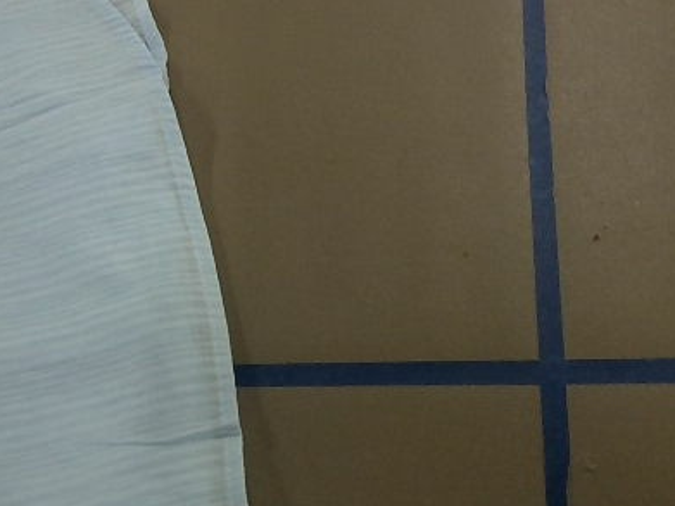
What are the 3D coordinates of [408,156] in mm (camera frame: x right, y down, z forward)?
(32, -44, 368)

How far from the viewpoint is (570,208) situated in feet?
1.129

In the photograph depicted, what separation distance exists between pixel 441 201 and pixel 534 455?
11.6 cm

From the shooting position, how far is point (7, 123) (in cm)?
42.0

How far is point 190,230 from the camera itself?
1.235 feet

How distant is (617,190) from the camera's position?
0.343 metres

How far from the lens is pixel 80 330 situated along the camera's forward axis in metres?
0.367

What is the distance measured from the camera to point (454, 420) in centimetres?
32.1

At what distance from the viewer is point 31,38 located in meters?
0.439

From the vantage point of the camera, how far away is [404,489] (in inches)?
12.40

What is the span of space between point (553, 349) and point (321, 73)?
174 mm

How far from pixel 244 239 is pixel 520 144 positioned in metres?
0.132

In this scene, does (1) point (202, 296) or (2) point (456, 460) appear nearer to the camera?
(2) point (456, 460)

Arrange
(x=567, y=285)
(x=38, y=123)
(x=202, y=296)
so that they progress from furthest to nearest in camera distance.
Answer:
(x=38, y=123) > (x=202, y=296) > (x=567, y=285)

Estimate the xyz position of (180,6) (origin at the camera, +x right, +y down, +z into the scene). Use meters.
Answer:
(-0.084, -0.131, 0.427)

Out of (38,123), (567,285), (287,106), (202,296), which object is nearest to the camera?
(567,285)

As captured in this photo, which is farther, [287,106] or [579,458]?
[287,106]

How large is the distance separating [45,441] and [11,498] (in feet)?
0.090

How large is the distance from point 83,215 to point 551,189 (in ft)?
0.727

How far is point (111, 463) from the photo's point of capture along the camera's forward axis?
1.109ft

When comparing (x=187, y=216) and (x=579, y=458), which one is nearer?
(x=579, y=458)

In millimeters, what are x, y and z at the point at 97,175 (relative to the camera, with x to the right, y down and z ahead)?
(-119, -39, 397)

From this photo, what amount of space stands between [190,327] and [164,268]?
0.111 ft
